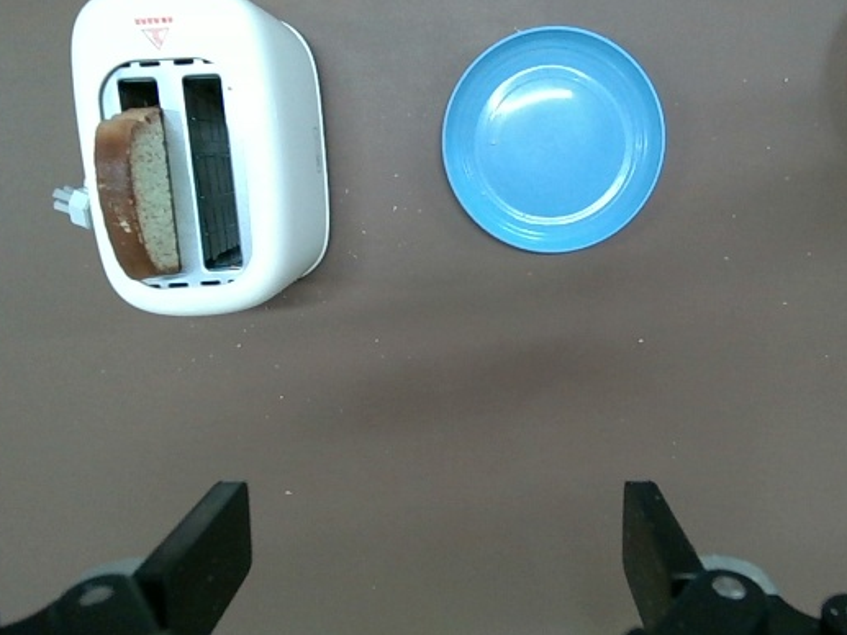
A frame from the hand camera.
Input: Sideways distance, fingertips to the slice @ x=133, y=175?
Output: 0.191 m left.
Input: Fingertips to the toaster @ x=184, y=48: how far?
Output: 0.358 m away.
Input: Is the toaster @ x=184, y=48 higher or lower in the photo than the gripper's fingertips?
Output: In the photo, the toaster @ x=184, y=48 appears higher than the gripper's fingertips.
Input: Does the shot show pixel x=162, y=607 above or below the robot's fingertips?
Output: In the shot, pixel x=162, y=607 is below the robot's fingertips.
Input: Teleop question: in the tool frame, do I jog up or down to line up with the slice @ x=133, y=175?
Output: The gripper should go up.
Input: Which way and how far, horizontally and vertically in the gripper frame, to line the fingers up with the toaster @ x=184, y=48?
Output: Move 0.180 m left and 0.174 m up.
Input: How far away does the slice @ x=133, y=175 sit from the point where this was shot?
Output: Estimated at 0.367 m.
